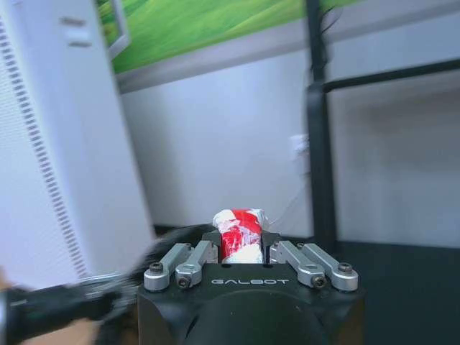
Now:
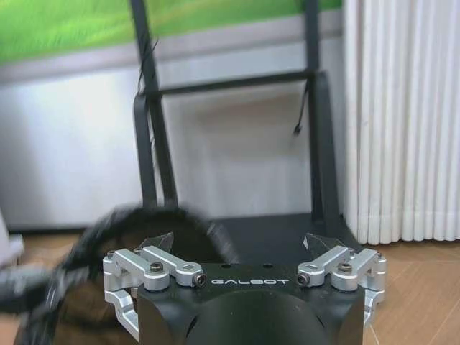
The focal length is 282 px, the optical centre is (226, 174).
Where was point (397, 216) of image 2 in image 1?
out of view
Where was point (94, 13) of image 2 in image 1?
out of view
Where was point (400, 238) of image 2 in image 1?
out of view
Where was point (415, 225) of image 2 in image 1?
out of view
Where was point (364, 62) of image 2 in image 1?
out of view
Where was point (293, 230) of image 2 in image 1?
out of view
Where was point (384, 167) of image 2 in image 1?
out of view
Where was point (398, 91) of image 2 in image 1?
out of view
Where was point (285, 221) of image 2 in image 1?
out of view
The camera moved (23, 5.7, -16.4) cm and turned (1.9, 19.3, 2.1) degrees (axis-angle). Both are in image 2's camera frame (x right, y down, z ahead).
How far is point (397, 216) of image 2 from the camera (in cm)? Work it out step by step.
Same point in image 1: out of view, so can't triangulate
Depth by eye ~ 90.9 cm
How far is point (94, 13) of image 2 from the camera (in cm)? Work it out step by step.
Same point in image 1: out of view, so can't triangulate
Depth by eye ~ 101.4 cm
